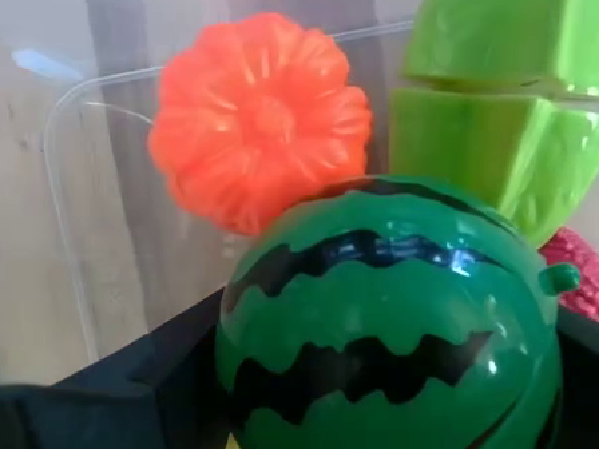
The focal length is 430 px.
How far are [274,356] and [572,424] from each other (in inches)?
2.01

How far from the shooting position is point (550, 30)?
0.272 ft

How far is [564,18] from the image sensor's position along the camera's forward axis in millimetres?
82

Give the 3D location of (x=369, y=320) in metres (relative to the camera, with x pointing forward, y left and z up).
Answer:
(0.062, -0.010, -0.014)

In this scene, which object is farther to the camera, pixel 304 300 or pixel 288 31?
pixel 288 31

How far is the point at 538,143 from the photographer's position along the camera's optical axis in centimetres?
8.6

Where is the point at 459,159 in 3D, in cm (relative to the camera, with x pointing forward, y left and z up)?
(9.2, -3.5, 1.4)

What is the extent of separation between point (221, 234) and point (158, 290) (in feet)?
0.091

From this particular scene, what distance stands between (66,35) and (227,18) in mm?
52

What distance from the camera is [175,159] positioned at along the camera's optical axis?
0.103 metres

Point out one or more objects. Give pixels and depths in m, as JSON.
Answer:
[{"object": "small striped watermelon", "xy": [389, 325], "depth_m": 0.061}, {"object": "orange fruit", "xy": [257, 118], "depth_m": 0.102}]

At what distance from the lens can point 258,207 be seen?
0.331ft

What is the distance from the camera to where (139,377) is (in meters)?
0.062

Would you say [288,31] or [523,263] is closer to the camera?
[523,263]

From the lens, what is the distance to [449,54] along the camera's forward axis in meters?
0.093

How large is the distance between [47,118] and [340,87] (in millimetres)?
98

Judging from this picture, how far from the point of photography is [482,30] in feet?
0.293
